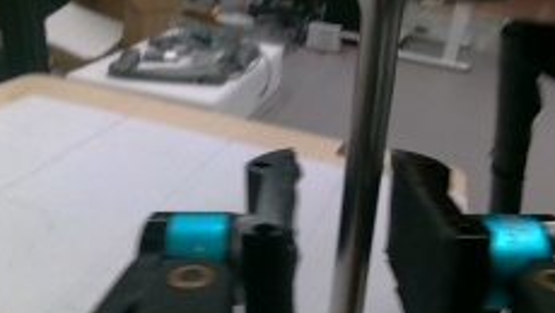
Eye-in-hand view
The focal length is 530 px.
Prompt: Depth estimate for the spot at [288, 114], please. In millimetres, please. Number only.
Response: 2334

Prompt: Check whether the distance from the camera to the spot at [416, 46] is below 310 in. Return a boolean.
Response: True

